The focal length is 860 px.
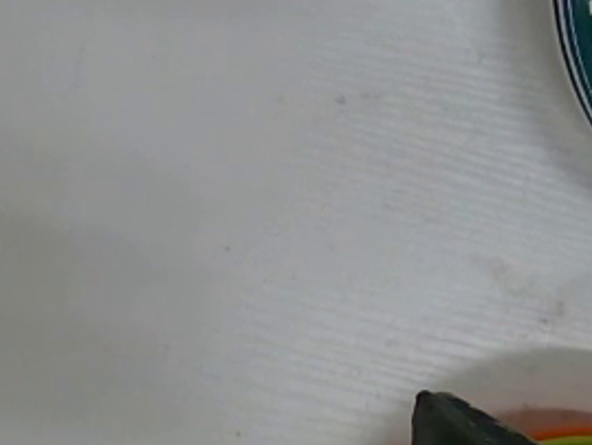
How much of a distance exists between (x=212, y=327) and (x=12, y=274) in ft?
0.21

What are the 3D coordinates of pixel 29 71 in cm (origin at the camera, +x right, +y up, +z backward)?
(-7.7, 4.3, -24.6)

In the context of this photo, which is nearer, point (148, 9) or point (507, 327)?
point (148, 9)

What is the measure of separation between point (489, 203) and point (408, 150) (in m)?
0.03

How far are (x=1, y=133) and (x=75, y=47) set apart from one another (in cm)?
3.4

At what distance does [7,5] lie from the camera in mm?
241

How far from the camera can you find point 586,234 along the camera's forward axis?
27.2 cm

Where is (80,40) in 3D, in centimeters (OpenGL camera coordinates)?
(-6.1, 5.1, -24.5)

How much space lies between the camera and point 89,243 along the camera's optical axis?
0.26 metres

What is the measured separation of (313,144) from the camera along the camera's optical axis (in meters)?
0.26

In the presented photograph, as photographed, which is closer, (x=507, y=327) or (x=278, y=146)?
(x=278, y=146)

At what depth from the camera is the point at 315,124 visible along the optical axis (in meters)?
0.26

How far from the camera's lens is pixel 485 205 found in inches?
10.52

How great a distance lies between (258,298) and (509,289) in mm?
78

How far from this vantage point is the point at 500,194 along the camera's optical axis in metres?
0.27

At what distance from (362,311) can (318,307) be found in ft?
0.05

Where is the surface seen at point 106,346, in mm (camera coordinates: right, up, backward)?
(-61, -40, -271)

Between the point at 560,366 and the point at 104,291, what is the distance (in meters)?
0.15

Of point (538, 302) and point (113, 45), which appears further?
point (538, 302)

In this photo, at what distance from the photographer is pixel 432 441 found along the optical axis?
13.4 centimetres

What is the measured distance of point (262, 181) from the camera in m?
0.26
